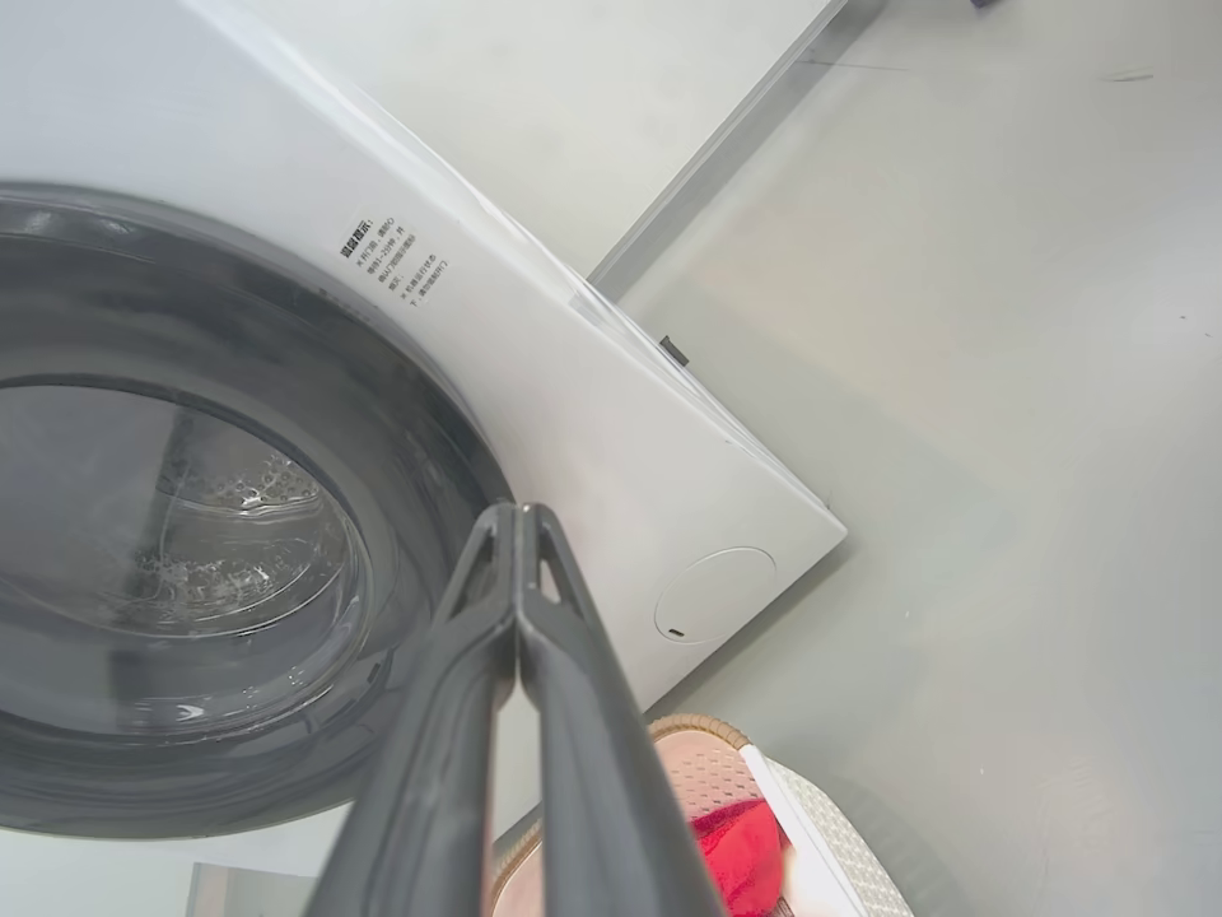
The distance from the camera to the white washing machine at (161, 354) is 30.8 cm.
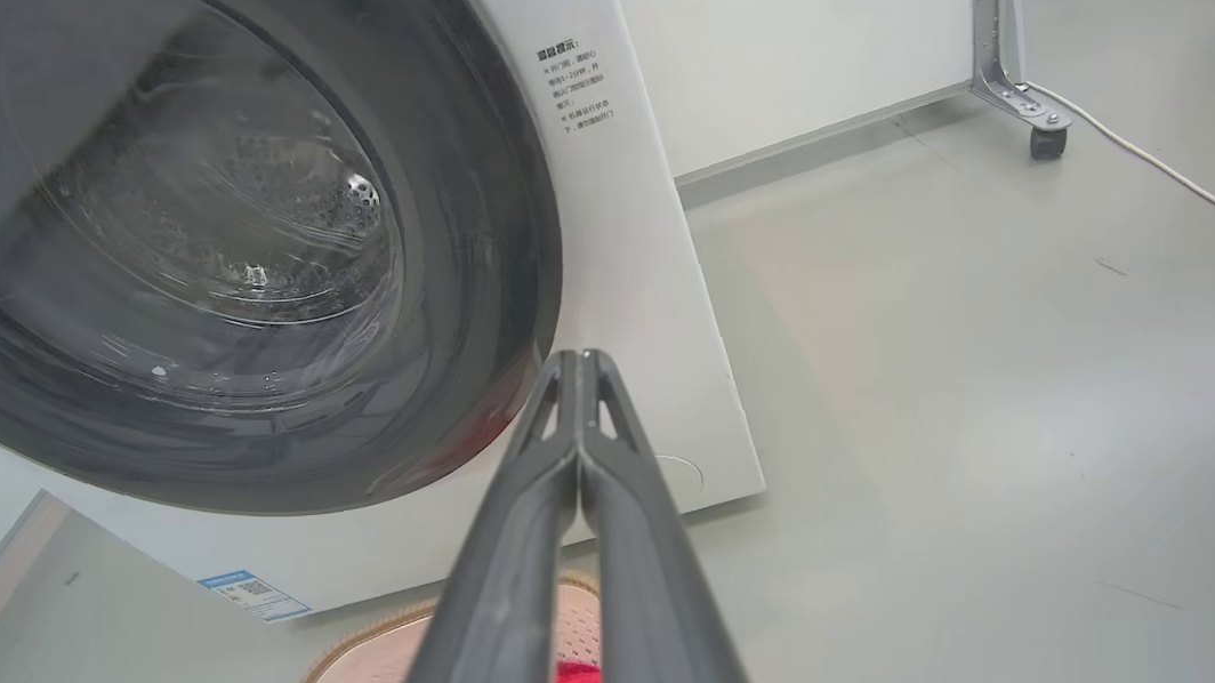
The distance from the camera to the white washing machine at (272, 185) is 37.1 cm.
